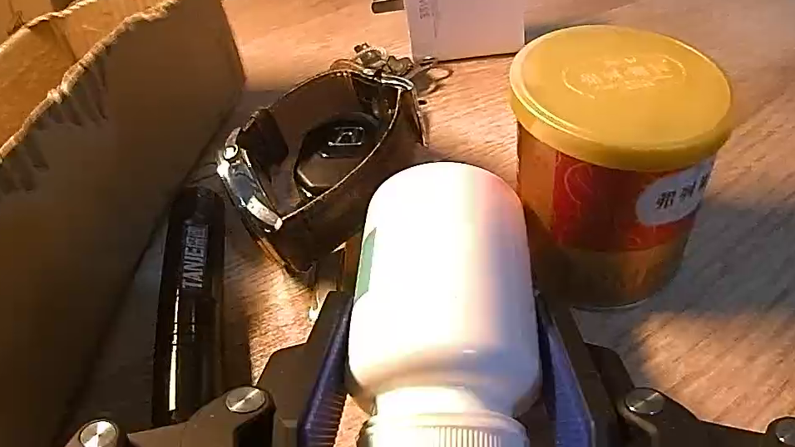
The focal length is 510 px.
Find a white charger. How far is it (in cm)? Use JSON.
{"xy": [467, 17], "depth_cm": 23.0}
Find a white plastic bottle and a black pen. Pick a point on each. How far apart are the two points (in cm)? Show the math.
White plastic bottle: at (442, 291), depth ~ 9.5 cm
Black pen: at (193, 291), depth ~ 13.0 cm
Offset in the image plane ~ 7.1 cm
Depth offset = 13.0 - 9.5 = 3.5 cm
Distance = sqrt(offset in the image plane**2 + depth offset**2) = sqrt(7.1**2 + 3.5**2) = 7.9 cm
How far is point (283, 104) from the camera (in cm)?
16.9
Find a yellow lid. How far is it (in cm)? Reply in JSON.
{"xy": [617, 158], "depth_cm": 10.0}
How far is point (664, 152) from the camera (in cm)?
9.7
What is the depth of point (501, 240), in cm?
10.8
